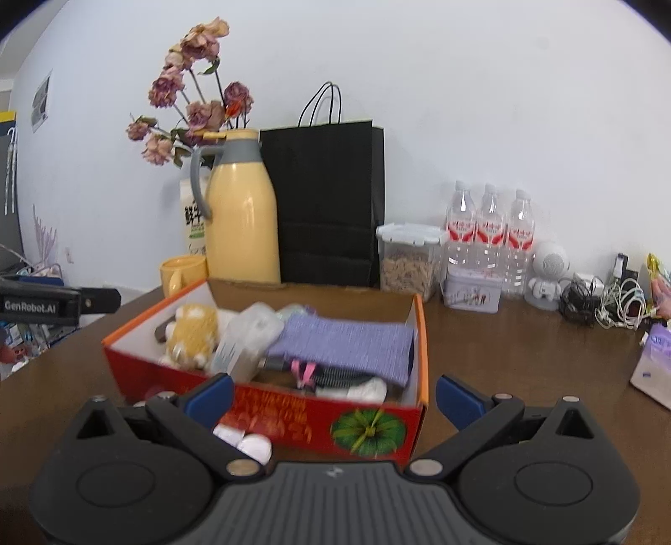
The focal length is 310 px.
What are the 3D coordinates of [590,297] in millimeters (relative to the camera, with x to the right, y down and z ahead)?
(513, -10, 474)

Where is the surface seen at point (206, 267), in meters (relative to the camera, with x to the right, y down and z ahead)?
(-0.244, -0.067, 0.555)

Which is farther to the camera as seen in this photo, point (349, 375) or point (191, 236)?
point (191, 236)

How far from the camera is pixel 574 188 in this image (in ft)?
1.563

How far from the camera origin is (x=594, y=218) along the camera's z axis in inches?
18.81

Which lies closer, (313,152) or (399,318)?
(399,318)

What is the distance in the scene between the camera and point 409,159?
58.6 cm

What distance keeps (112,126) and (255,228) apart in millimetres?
950

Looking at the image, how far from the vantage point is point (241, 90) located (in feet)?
1.529

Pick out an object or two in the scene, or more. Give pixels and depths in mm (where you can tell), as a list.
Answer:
- tissue pack (654, 365)
- purple knitted pouch (344, 344): 314 mm
- tin (472, 291): 512 mm

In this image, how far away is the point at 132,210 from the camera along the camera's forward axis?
908 millimetres

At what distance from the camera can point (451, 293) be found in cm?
52.7

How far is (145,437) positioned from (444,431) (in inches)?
10.45

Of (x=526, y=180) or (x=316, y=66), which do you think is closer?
(x=526, y=180)

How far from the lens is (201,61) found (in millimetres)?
616

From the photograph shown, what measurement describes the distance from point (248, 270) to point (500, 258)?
47.5 cm

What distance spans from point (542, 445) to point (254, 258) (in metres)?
0.521

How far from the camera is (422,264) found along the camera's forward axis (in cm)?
52.6
